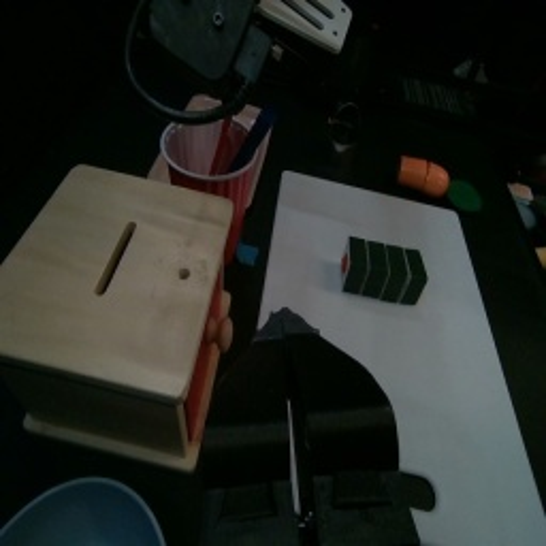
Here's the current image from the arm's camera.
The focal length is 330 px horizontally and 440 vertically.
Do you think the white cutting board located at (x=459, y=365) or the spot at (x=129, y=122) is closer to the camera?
The white cutting board located at (x=459, y=365)

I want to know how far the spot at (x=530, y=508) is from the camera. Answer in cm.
About 24.9 centimeters

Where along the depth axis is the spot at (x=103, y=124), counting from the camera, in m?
About 0.456 meters

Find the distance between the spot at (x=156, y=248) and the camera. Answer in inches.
About 8.3 inches

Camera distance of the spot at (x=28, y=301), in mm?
About 179 millimeters

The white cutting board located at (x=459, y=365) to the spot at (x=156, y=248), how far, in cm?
About 28.7 centimeters

